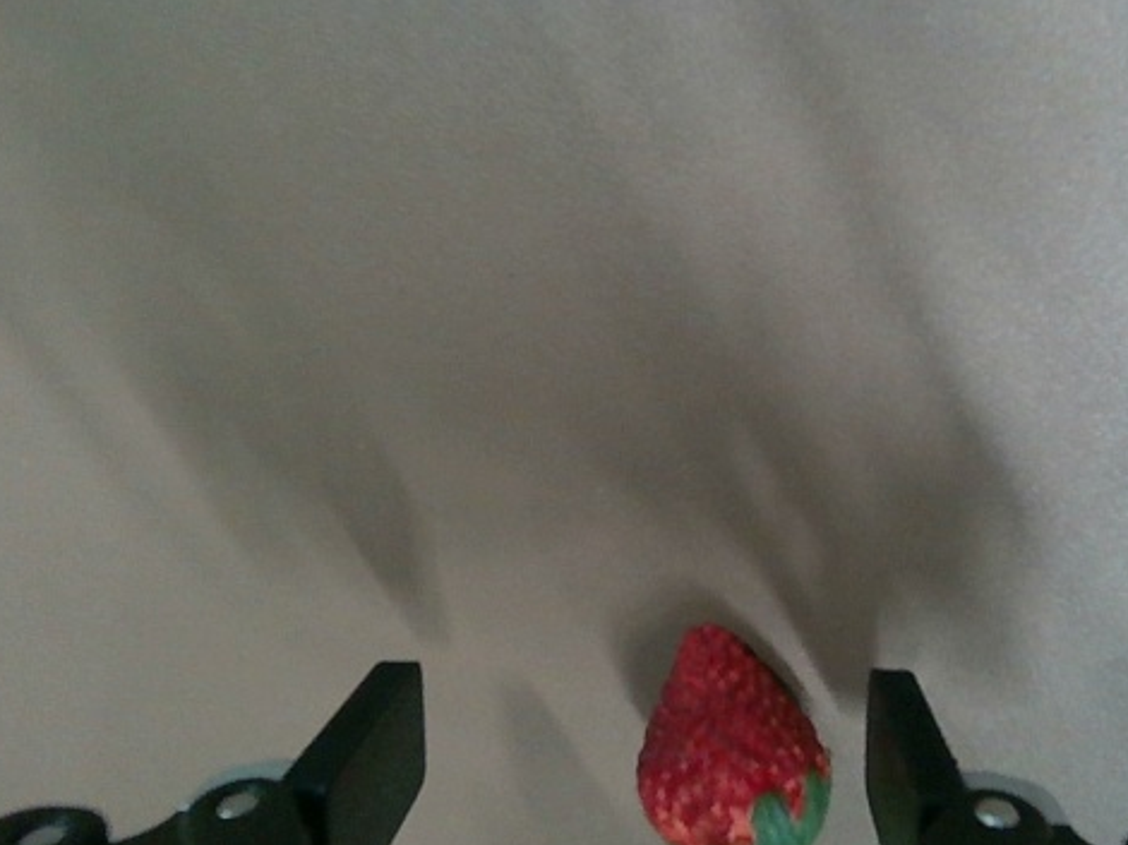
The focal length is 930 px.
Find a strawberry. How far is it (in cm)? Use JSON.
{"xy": [735, 759], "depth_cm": 14.2}
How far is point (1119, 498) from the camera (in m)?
0.139
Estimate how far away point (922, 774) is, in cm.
12.1
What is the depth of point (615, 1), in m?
0.139
